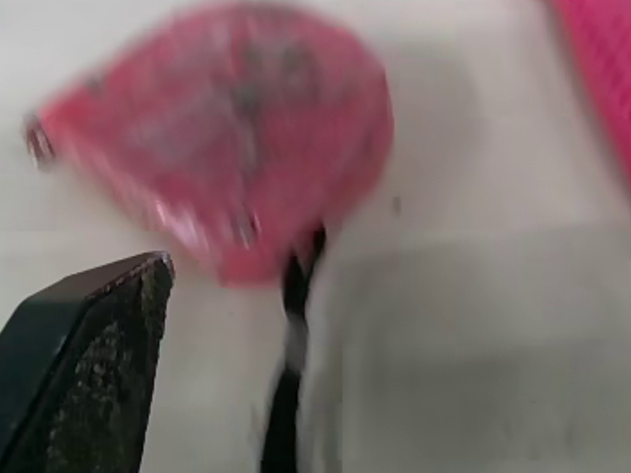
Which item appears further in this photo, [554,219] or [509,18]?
[509,18]

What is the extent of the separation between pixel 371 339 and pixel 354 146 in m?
0.034

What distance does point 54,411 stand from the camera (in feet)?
0.214

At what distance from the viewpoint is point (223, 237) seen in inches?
4.55

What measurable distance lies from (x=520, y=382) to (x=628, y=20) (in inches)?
3.29

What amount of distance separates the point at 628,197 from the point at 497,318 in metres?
0.040

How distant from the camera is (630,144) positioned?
0.133 metres

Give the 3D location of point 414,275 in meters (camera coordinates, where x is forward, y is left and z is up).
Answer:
(0.126, -0.018, -0.007)

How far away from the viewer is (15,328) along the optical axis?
7.1cm

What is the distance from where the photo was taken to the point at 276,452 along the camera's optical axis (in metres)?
0.109

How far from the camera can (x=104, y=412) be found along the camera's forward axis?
0.077 meters

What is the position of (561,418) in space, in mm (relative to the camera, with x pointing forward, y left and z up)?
(107, -38, -28)

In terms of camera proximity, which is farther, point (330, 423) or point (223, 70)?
point (223, 70)

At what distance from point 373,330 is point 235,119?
4.6 centimetres

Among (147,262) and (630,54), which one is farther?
(630,54)

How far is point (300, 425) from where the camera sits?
0.365 ft

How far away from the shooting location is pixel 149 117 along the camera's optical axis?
0.132 meters

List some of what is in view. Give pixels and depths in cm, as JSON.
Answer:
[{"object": "pink tape measure", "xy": [226, 131], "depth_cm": 12.9}]
